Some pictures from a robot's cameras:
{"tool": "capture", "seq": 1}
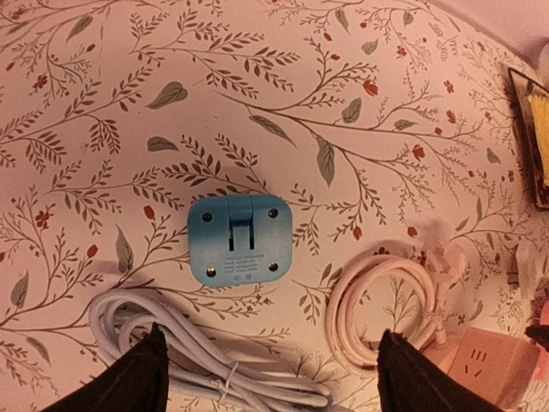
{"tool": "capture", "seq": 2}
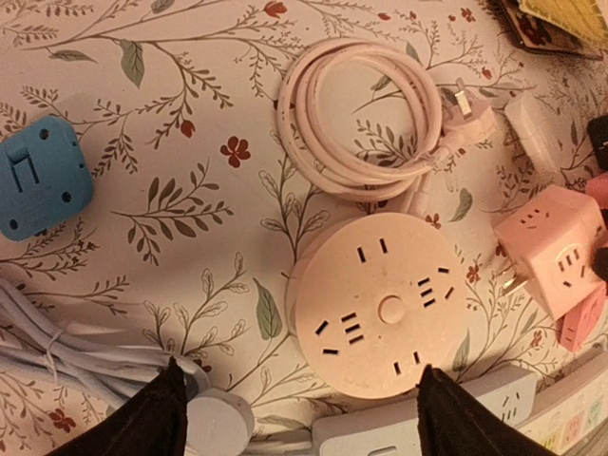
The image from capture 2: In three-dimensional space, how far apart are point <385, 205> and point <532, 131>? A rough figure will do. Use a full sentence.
The segment joining point <385, 205> and point <532, 131> has a length of 128mm.
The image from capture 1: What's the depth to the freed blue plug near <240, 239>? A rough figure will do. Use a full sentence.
From the look of it, the freed blue plug near <240, 239> is 175mm from the camera.
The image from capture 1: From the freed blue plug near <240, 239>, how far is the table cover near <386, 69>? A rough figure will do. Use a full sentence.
The direct distance between the freed blue plug near <240, 239> and the table cover near <386, 69> works out to 214mm.
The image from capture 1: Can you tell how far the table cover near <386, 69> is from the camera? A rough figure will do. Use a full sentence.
From the look of it, the table cover near <386, 69> is 251mm from the camera.
